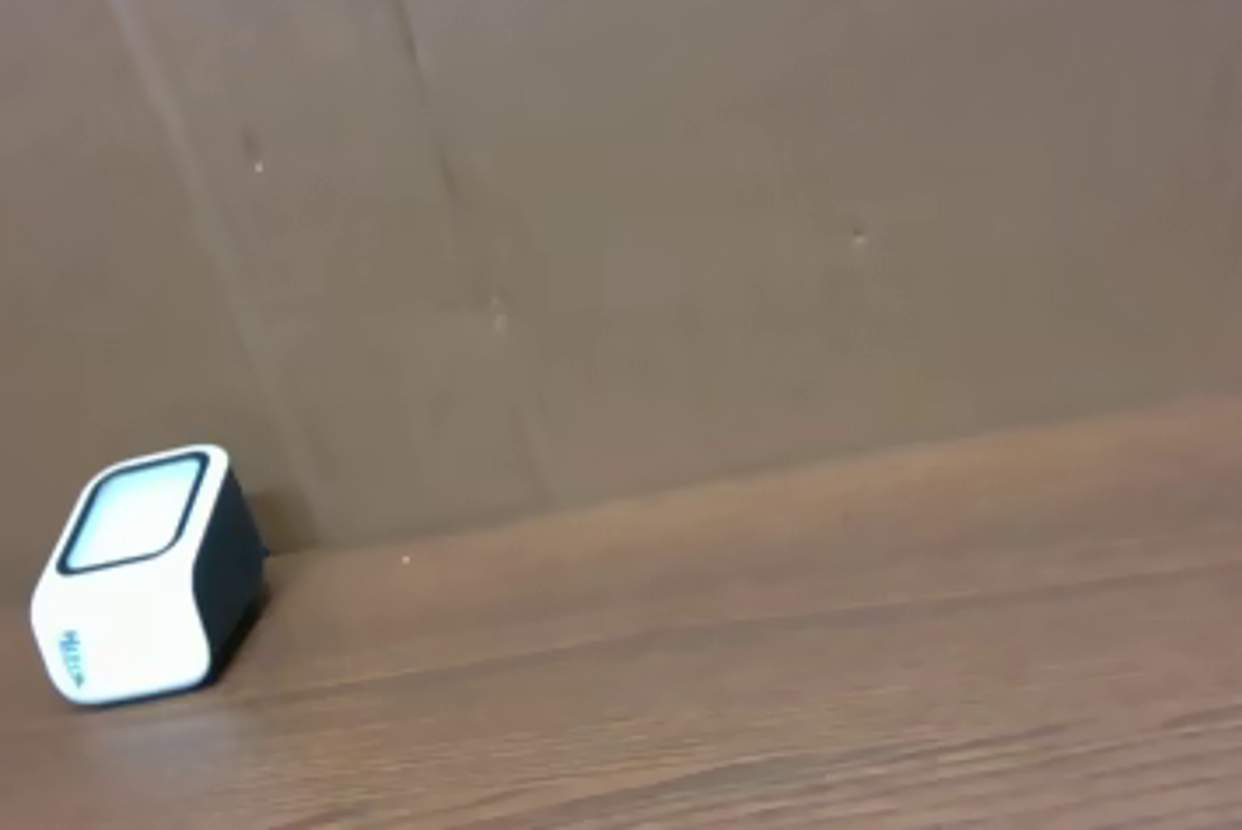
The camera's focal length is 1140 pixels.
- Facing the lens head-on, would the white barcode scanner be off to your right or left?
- right
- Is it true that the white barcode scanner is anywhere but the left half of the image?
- no
